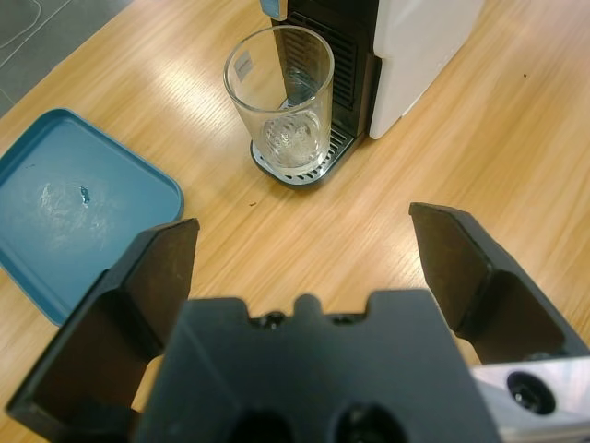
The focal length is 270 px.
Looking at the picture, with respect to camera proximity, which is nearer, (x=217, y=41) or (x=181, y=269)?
(x=181, y=269)

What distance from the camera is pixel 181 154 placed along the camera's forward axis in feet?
0.979

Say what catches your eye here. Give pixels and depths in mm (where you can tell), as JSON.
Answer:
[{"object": "black drip grate", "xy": [337, 142], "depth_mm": 254}, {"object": "clear glass tumbler", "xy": [282, 101]}]

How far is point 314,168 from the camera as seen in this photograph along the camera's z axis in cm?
24.5

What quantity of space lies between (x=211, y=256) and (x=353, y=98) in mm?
185

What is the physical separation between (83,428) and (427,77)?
336 mm

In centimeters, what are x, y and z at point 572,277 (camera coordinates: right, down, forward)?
(22.7, 3.2, 22.4)

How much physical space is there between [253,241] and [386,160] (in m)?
0.154

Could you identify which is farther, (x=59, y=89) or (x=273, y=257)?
(x=59, y=89)

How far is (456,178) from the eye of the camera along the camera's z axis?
25.9 cm

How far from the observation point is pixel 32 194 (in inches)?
11.85

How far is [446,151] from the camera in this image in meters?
0.268

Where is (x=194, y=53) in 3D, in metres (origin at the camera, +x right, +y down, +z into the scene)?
(-0.133, -0.231, 0.340)

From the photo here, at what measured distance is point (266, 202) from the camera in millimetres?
271

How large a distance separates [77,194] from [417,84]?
1.202 feet

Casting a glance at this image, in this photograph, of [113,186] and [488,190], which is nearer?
[488,190]

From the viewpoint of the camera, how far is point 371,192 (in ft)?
0.863

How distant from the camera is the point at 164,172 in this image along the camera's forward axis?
294mm
